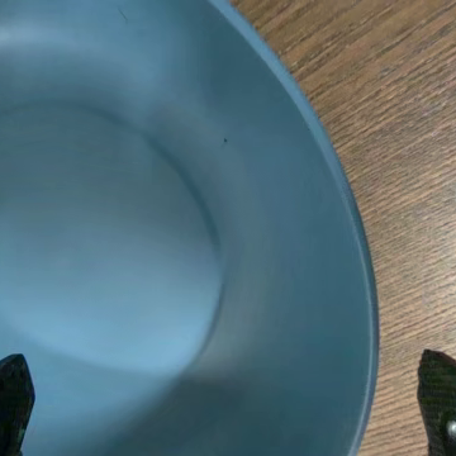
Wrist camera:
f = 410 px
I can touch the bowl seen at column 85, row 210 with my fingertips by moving 1.8 inches left, 0.6 inches up and 2.5 inches forward.
